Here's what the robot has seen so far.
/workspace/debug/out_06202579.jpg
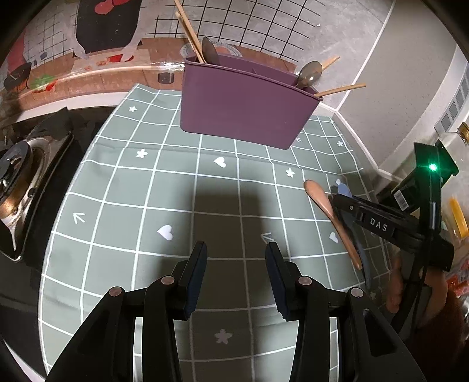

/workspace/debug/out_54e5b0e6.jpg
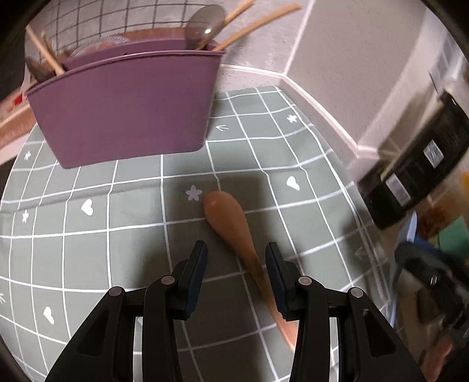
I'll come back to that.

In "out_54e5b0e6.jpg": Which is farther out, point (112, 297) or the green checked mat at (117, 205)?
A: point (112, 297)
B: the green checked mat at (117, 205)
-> B: the green checked mat at (117, 205)
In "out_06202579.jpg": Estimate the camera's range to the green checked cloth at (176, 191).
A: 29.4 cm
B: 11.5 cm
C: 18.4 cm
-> C: 18.4 cm
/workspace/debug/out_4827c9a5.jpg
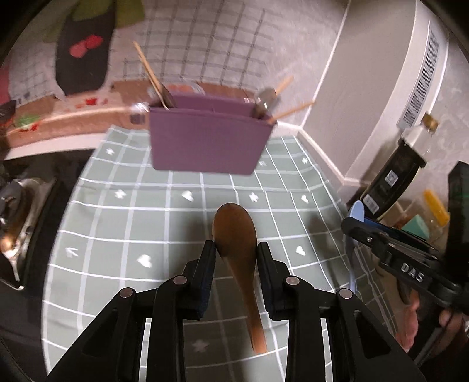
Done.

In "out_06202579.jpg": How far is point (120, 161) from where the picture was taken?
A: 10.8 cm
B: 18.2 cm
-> B: 18.2 cm
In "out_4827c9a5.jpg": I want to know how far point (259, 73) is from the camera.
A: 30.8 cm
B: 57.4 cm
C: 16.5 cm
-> A: 30.8 cm
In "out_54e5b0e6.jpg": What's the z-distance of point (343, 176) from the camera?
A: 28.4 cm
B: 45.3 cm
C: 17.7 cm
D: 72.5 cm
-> C: 17.7 cm
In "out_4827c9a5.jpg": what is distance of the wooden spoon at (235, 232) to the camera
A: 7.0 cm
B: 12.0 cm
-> B: 12.0 cm
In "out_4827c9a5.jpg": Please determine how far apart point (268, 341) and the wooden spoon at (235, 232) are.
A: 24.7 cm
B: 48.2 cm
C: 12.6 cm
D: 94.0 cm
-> C: 12.6 cm
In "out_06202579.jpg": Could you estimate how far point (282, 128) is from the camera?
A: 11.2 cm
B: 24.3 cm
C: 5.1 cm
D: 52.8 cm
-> B: 24.3 cm
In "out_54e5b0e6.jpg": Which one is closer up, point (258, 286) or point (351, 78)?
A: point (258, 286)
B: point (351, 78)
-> A: point (258, 286)
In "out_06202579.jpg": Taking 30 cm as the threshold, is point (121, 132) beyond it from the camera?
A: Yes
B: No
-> B: No
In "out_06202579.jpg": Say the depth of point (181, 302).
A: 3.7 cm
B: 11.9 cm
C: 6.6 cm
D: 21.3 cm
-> C: 6.6 cm
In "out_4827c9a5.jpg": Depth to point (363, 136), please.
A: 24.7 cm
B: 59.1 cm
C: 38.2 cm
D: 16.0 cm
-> A: 24.7 cm
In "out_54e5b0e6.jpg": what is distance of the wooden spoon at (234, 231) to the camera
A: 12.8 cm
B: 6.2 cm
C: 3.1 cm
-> A: 12.8 cm
